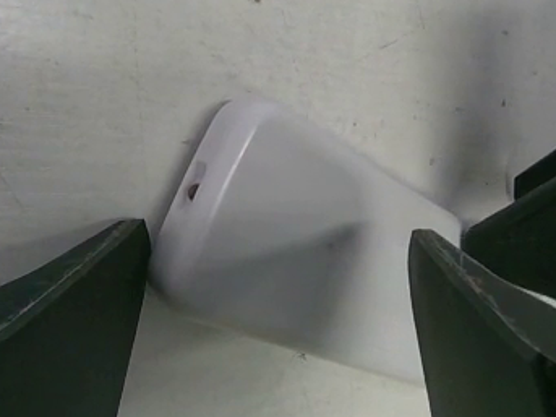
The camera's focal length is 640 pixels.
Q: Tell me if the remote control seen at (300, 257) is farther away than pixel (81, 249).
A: Yes
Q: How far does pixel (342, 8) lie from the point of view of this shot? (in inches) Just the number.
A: 6.9
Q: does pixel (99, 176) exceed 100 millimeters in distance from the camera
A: Yes
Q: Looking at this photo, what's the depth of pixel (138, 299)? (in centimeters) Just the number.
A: 14.8
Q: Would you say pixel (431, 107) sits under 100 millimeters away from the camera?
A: No
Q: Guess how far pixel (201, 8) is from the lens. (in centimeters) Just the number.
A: 15.1
